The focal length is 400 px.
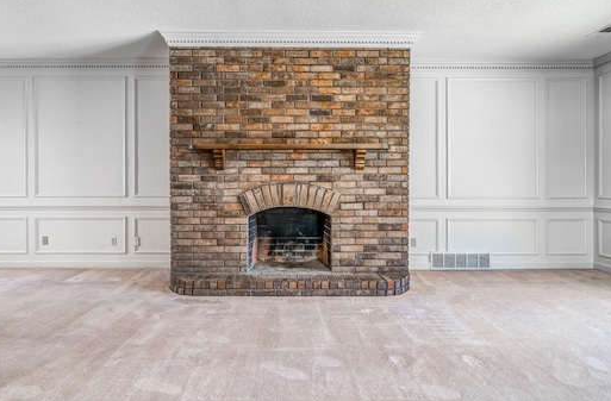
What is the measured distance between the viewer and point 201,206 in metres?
3.94

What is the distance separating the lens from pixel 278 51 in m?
3.91

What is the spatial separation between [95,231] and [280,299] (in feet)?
8.73

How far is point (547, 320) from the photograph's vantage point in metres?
3.16

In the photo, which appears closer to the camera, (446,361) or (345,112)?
(446,361)

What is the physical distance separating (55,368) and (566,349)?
3098mm

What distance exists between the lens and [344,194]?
13.1 feet

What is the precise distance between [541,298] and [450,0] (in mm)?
2746

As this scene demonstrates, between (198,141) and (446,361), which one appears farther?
(198,141)

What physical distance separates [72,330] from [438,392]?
2466 mm

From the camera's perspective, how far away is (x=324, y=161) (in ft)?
13.1

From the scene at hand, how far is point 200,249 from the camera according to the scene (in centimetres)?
396

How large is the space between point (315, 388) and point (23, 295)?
3094mm

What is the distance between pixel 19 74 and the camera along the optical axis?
474 cm

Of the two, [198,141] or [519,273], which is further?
[519,273]

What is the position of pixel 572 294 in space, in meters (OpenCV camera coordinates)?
(2.50, 0.88, 3.88)

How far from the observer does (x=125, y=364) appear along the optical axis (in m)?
2.32

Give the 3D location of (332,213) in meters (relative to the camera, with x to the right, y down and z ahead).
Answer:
(0.27, 0.13, 4.00)

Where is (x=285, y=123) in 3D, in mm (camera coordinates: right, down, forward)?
(-201, -765, 3919)

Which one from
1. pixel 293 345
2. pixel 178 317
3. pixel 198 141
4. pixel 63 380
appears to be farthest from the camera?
pixel 198 141

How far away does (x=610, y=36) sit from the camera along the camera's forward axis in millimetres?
4082

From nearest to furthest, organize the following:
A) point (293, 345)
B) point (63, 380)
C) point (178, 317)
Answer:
point (63, 380) < point (293, 345) < point (178, 317)

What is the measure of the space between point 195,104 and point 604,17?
12.5ft
